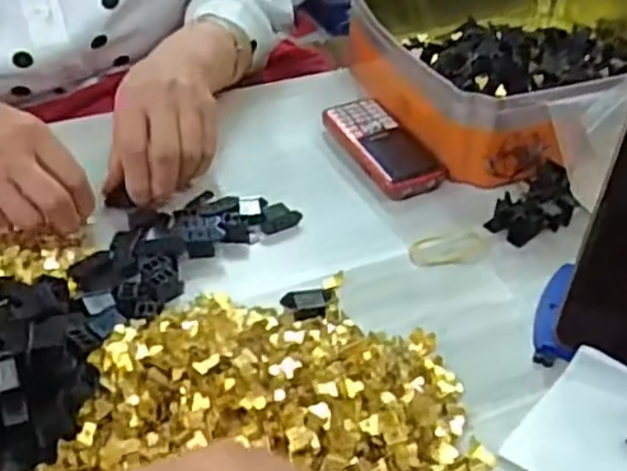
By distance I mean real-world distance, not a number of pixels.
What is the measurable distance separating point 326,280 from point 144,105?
18.3cm

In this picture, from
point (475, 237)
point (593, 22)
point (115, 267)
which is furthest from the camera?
point (593, 22)

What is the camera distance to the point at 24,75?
0.732 meters

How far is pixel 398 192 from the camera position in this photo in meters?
0.599

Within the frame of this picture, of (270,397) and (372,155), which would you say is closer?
(270,397)

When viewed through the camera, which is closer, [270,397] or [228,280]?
[270,397]

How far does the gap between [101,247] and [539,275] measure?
29.9 cm

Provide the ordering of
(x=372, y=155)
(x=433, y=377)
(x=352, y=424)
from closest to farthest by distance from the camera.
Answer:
(x=352, y=424) → (x=433, y=377) → (x=372, y=155)

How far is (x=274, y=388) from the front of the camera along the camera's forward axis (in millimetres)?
413

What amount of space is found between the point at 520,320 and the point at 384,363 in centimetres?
11.8

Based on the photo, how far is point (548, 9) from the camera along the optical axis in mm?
826

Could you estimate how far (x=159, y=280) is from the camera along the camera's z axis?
498 millimetres

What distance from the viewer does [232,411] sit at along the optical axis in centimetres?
40.9

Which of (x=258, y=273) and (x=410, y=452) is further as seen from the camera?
(x=258, y=273)

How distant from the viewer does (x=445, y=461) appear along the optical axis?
41.0 centimetres

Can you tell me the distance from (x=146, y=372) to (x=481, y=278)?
0.236 meters

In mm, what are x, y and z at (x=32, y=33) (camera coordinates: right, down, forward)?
(-254, -182, 715)

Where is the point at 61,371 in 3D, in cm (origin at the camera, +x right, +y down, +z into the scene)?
(-13.0, 7.0, 40.8)

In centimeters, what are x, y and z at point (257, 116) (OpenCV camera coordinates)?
(-4.8, -10.3, 68.0)

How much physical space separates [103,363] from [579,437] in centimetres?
26.3

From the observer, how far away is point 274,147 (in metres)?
0.647

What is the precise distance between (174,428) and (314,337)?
0.317 ft

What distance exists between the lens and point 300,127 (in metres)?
0.671
